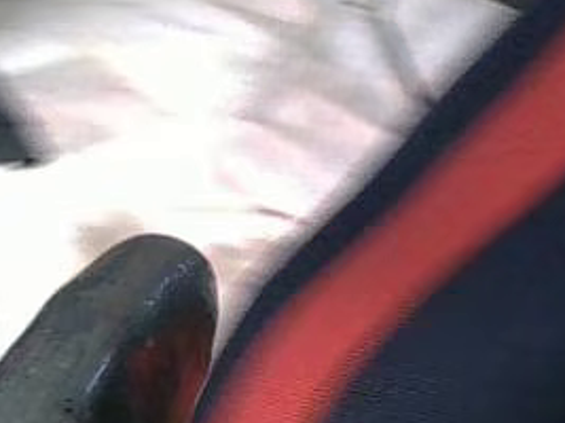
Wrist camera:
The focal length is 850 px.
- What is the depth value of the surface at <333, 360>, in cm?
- 11.0 centimeters.
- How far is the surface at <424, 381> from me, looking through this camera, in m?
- Close to 0.110 meters.
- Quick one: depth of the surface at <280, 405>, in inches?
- Roughly 4.5 inches from the viewpoint.
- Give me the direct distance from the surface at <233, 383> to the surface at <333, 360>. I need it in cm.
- I get 1.5 centimeters.
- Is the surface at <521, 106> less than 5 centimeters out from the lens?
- No
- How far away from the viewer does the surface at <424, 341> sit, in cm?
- Its depth is about 10.7 centimeters.
